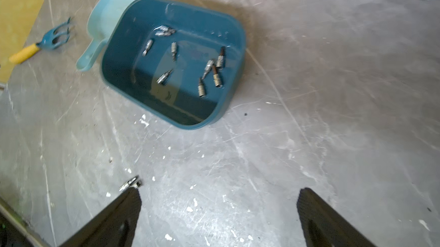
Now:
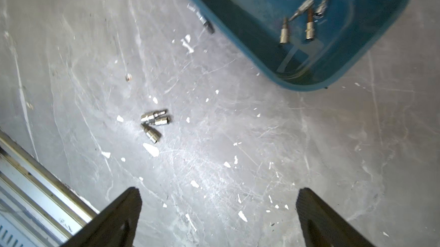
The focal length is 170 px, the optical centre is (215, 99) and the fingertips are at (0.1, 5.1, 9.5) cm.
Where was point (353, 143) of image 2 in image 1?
[285, 153]
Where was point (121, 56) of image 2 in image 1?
[105, 146]
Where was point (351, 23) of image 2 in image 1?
[240, 62]
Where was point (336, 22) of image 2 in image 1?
[232, 66]
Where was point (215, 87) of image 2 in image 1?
[167, 145]
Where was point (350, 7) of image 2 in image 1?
[238, 53]
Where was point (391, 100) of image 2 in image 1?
[301, 104]
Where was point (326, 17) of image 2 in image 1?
[225, 67]
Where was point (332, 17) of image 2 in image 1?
[229, 65]
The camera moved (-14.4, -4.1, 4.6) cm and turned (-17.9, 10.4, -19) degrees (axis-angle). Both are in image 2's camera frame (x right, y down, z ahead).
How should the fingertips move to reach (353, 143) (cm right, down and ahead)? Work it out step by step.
Match in image 1: (285, 153)
Lens distortion: small
With the camera's turn undone = (285, 153) rotated by (17.9, -10.4, 19) degrees = (238, 111)
Shift in x = 238 - 353 = -115 px
Pixels from centre = 238 - 215 = 23 px
Depth = (focal length * move right - pixels from centre * move ahead) / shift = (170 * (-14.4) - 23 * 4.6) / (-115) = (-2448 - 105.8) / (-115) = -2553.8 / (-115) = 22.2 cm
Right of the camera ≈ 17.9 cm
Down from the camera ≈ 5.4 cm
From the fingertips = (right, down, depth) - fingertips = (17.9, 5.4, 22.2) - (0.1, 5.1, 9.5) = (17.8, 0.3, 12.7) cm
Would the fingertips close on that exact spot? no
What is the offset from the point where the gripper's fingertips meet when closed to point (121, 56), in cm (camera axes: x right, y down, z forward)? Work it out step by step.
Match in image 1: (105, 146)
Lens distortion: small
With the camera's turn undone = (105, 146) rotated by (17.9, -10.4, 19) degrees = (54, 46)
Shift in x = 54 - 121 = -67 px
Pixels from centre = 54 - 215 = -161 px
Depth = (focal length * move right - pixels from centre * move ahead) / shift = (170 * (-14.4) - (-161) * 4.6) / (-67) = (-2448 - (-740.6)) / (-67) = -1707.4 / (-67) = 25.5 cm
Right of the camera ≈ -14.2 cm
Down from the camera ≈ -6.0 cm
From the fingertips = (right, down, depth) - fingertips = (-14.2, -6.0, 25.5) - (0.1, 5.1, 9.5) = (-14.3, -11.1, 16.0) cm
Would the fingertips close on that exact spot? no
